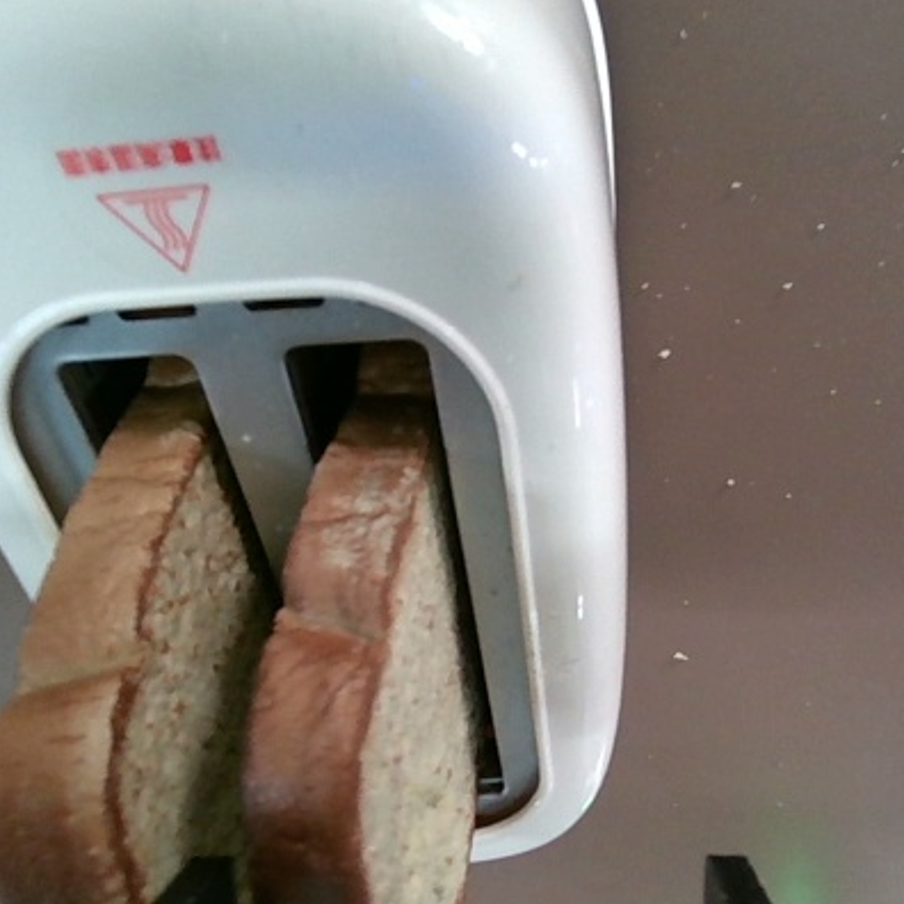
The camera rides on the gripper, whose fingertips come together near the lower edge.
gripper-frame offset to the toaster: 1.1 inches to the left, 4.6 inches up, 1.0 inches back
gripper-frame offset to the bread slice at (x=361, y=752): 0.5 inches to the left, 1.4 inches up, 1.3 inches back
